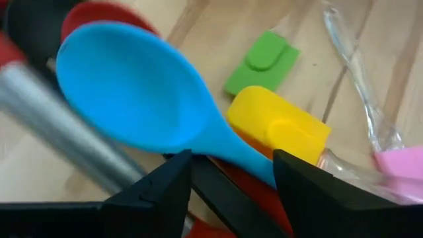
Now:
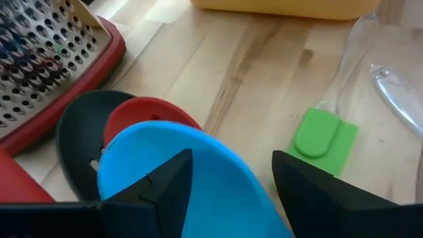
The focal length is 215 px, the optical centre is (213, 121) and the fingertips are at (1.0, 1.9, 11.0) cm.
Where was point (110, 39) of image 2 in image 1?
out of view
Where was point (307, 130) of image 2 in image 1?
[258, 48]
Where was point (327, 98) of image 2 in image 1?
[281, 24]
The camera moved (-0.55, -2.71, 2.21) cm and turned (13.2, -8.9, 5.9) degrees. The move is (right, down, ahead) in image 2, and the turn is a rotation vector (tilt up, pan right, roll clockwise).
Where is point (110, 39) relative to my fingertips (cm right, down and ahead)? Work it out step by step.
In image 1: out of view, so can't triangulate
Depth by eye ~ 19.4 cm
Right of the camera = (x - centre x) * depth / focal length = (110 - 213) * 19.4 / 215 = -9.3 cm
Down from the camera = (y - centre y) * depth / focal length = (39 - 121) * 19.4 / 215 = -7.4 cm
From the fingertips = (right, down, depth) - fingertips = (-9.3, -7.4, 19.4) - (1.0, 1.9, 11.0) = (-10.3, -9.3, 8.4) cm
Between the fingers? no
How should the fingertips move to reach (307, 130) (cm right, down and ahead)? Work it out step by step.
In image 1: (258, 48)
Lens distortion: small
With the camera's turn undone = (258, 48) rotated by (-13.2, 8.9, -5.9) degrees = (286, 92)
Disparity in y = 92 - 130 = -38 px
Pixels from centre = 92 - 121 = -29 px
Depth = (focal length * move down - pixels from centre * move ahead) / disparity = (215 * (-2.71) - (-29) * 2.21) / (-38) = (-582.65 - (-64.09)) / (-38) = -518.56 / (-38) = 13.6 cm
Right of the camera = (x - centre x) * depth / focal length = (307 - 213) * 13.6 / 215 = 5.9 cm
Down from the camera = (y - centre y) * depth / focal length = (130 - 121) * 13.6 / 215 = 0.6 cm
From the fingertips = (right, down, depth) - fingertips = (5.9, 0.6, 13.6) - (1.0, 1.9, 11.0) = (4.9, -1.3, 2.6) cm
Between the fingers? no
